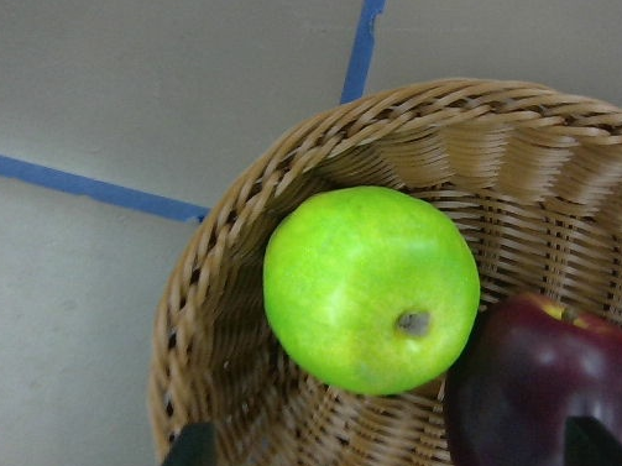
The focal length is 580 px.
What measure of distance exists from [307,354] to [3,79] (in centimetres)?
20.6

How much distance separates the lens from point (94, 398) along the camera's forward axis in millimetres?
296

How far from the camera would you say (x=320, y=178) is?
22.3 centimetres

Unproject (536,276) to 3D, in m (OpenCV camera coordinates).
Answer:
(0.104, 0.020, 0.261)

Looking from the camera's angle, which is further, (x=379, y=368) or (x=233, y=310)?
(x=233, y=310)

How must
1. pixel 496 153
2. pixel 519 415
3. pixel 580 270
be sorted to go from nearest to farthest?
pixel 519 415 → pixel 496 153 → pixel 580 270

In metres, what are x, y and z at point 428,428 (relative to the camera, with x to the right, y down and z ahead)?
(0.055, 0.092, 0.270)

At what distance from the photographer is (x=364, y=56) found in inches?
10.90

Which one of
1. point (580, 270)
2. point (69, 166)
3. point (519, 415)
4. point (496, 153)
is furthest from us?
point (69, 166)

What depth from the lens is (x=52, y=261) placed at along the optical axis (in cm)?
29.3

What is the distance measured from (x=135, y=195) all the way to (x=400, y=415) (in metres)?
0.167

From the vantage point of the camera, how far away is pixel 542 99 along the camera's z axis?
0.201 m

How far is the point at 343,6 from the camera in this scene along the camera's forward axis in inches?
10.86

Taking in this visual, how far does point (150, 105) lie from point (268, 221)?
10.6 cm

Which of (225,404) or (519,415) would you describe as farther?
(225,404)

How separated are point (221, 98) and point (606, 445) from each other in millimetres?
223

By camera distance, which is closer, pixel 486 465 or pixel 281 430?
pixel 486 465

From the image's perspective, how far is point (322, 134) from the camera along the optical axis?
0.208m

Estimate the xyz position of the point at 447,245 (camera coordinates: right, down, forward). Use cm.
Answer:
(5.0, 0.5, 20.9)

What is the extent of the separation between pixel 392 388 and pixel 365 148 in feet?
0.295

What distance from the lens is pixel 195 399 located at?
0.743 feet

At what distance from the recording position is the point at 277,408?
10.77 inches

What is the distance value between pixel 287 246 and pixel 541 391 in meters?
0.103
